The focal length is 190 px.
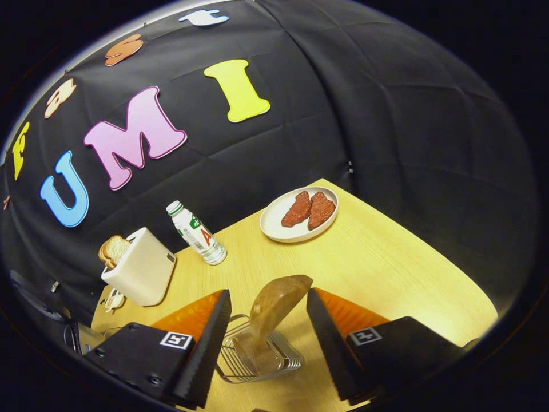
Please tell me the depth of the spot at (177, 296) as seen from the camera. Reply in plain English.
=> Measured from the camera, the spot at (177, 296) is 37 centimeters away.
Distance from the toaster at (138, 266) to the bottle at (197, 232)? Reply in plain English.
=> The real-world distance between the bottle at (197, 232) and the toaster at (138, 266) is approximately 20 centimeters.
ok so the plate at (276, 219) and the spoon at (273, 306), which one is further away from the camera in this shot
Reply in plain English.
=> Of the plate at (276, 219) and the spoon at (273, 306), the more distant from the viewpoint is the plate.
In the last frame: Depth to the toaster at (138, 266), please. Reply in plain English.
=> Looking through the camera, the toaster at (138, 266) is about 35 centimeters away.
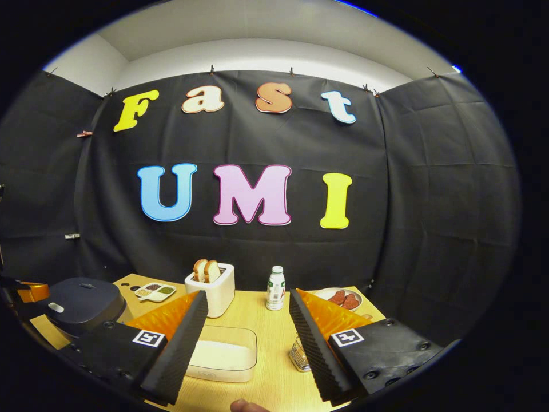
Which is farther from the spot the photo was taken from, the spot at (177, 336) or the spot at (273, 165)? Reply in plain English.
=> For the spot at (177, 336) versus the spot at (273, 165), the deeper object is the spot at (273, 165).
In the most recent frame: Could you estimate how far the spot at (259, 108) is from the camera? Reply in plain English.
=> The spot at (259, 108) appears at a camera distance of 88 centimeters.
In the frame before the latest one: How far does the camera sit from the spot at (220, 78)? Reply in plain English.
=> The camera sees the spot at (220, 78) at a depth of 51 centimeters.
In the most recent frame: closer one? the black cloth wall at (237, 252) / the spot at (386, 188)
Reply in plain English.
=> Between the spot at (386, 188) and the black cloth wall at (237, 252), the nearer to the camera turns out to be the black cloth wall at (237, 252).
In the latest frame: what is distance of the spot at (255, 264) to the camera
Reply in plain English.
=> Measured from the camera, the spot at (255, 264) is 85 centimeters away.
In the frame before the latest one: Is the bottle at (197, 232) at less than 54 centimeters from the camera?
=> yep
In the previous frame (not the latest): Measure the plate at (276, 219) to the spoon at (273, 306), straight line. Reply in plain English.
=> Straight-line distance, the plate at (276, 219) to the spoon at (273, 306): 39 centimeters.
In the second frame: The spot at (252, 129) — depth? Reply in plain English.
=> The photo places the spot at (252, 129) at a depth of 86 centimeters.
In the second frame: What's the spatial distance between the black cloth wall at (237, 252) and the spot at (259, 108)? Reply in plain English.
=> The vector from the black cloth wall at (237, 252) to the spot at (259, 108) has a length of 86 centimeters.
